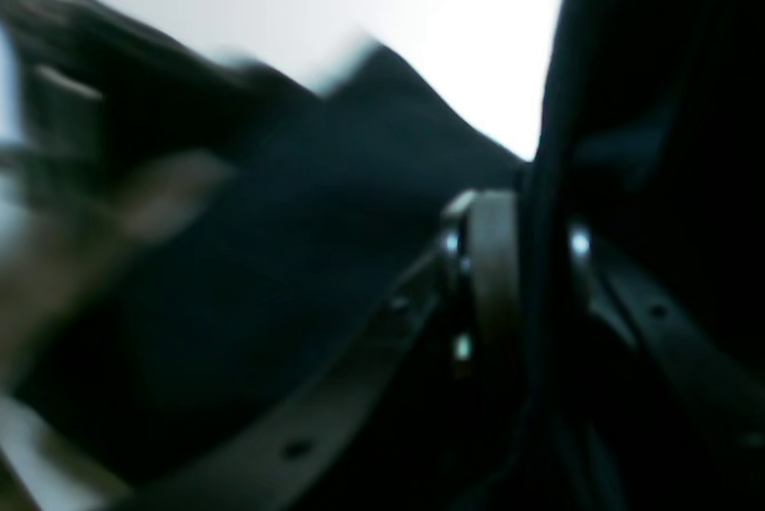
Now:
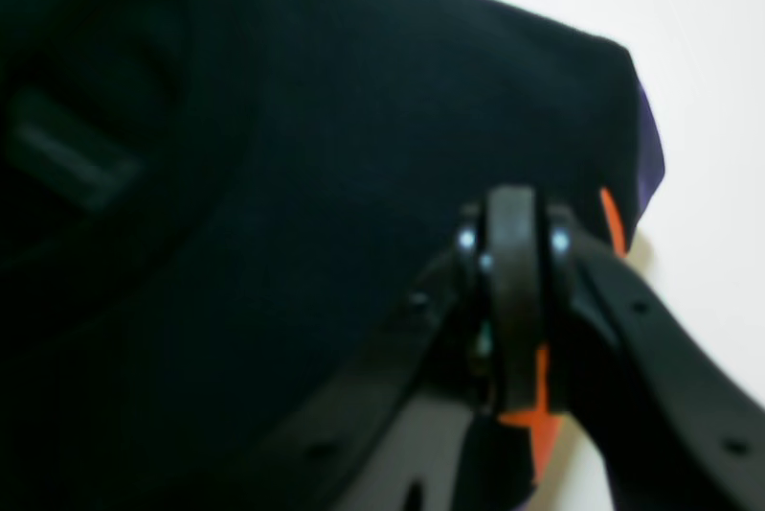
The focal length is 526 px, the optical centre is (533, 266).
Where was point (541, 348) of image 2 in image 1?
on the gripper
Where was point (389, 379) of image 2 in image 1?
on the gripper
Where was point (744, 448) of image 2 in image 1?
on the gripper
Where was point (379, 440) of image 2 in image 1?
on the gripper
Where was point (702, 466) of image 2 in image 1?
on the gripper
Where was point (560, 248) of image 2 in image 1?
on the gripper
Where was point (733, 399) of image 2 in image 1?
on the gripper
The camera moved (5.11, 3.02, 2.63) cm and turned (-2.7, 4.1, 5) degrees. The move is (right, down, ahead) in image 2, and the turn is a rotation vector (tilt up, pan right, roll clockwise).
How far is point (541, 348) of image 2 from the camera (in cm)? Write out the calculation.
Match in image 1: it moves with the camera, so can't triangulate
Depth by eye ≈ 10.1 cm
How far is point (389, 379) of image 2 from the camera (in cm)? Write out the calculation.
Match in image 1: it moves with the camera, so can't triangulate
Depth by eye ≈ 7.0 cm
